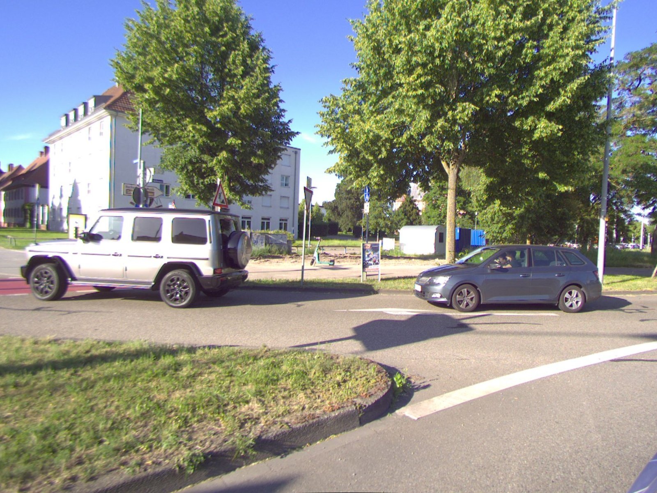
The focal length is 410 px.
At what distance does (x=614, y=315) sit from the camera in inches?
324

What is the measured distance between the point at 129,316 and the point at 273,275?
6963 millimetres

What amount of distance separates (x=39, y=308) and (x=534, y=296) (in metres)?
9.78

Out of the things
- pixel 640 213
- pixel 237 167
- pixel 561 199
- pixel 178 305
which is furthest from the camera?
pixel 640 213

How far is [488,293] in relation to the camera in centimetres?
852

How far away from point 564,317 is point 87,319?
862cm

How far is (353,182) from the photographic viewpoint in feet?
41.2

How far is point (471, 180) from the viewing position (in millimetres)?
30754

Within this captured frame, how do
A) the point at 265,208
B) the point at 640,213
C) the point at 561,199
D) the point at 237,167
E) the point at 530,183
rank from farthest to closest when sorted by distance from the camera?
1. the point at 265,208
2. the point at 640,213
3. the point at 561,199
4. the point at 237,167
5. the point at 530,183

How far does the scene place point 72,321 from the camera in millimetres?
6721

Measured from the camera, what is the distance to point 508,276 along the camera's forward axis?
8.53 m

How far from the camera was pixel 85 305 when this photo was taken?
812 centimetres

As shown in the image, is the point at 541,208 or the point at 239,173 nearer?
the point at 239,173

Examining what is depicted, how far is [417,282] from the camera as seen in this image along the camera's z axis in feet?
30.8

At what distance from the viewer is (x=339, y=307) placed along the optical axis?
8.59 m

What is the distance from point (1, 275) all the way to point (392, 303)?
11804 millimetres

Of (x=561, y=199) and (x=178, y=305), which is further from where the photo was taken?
(x=561, y=199)

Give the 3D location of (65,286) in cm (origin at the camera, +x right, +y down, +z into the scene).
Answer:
(-541, 79, 871)

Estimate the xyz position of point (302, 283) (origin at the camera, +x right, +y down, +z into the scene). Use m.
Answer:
(-0.71, 0.99, 11.36)

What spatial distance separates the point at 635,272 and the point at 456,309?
14.0m

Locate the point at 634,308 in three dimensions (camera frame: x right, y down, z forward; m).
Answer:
(7.11, 1.38, 9.13)

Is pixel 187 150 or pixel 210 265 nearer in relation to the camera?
pixel 210 265

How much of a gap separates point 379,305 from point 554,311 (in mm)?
3718
